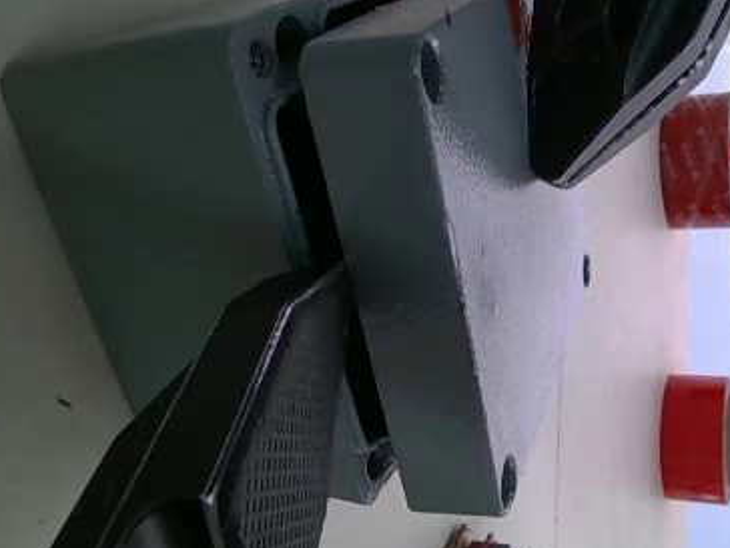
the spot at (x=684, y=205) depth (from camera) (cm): 53.3
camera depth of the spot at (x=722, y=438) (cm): 50.8
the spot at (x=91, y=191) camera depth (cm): 11.0
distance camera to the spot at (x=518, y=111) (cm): 12.3
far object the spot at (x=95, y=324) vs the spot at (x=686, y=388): spot at (x=686, y=388)
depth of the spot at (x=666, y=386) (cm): 53.2
